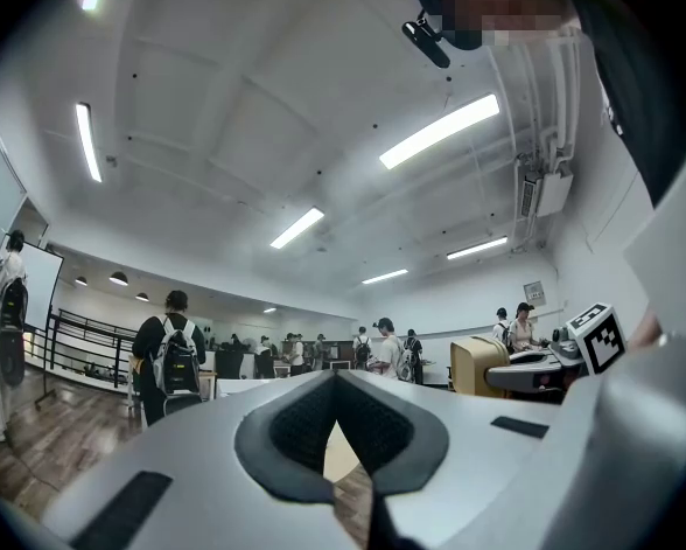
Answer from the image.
[request] Pick the nearer of the surface at (400,367) and the surface at (229,236).
[reply] The surface at (400,367)
[request] Compute the depth of the surface at (232,322) in camera coordinates. (Unit: metres)
[reply] Approximately 5.88 metres
[request] Not the pixel distance, the real one: how far is the surface at (302,328) from the surface at (229,236)? (Unit: metres)
[reply] Approximately 4.67 metres
